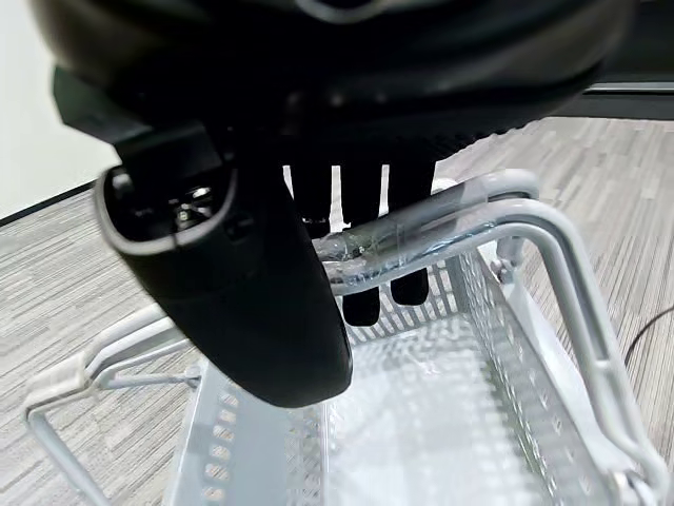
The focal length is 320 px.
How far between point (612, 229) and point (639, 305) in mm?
329

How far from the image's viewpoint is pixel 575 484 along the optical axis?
0.604 feet

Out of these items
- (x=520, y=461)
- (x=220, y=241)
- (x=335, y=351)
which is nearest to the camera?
(x=220, y=241)

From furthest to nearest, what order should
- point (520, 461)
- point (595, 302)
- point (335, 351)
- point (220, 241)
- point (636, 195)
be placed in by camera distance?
point (636, 195) > point (520, 461) > point (595, 302) > point (335, 351) > point (220, 241)

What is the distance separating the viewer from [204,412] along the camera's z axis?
0.26 m

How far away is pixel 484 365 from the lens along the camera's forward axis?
1.273 ft

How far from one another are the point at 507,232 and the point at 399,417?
1.208 feet

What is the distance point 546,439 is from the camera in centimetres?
22.4

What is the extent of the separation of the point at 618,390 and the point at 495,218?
0.09 meters

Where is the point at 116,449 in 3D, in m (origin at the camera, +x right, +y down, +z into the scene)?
(-0.530, 0.451, 0.767)

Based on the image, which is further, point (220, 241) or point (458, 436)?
point (458, 436)

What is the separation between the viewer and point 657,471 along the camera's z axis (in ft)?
0.39

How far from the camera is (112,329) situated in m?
0.15

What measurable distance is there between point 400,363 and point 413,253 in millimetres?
372

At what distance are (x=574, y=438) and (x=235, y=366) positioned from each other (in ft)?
0.63

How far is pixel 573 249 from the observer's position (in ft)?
0.36

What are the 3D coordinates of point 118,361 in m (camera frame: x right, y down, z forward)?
(-0.102, 0.046, 0.149)

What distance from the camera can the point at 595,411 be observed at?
12.9 centimetres

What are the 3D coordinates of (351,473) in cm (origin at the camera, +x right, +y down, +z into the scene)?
(1.8, 24.8, 37.4)

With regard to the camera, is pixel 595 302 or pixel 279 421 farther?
pixel 279 421

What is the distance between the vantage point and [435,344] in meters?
0.43

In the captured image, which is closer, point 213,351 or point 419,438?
point 213,351

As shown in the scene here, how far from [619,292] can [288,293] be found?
100.8 cm
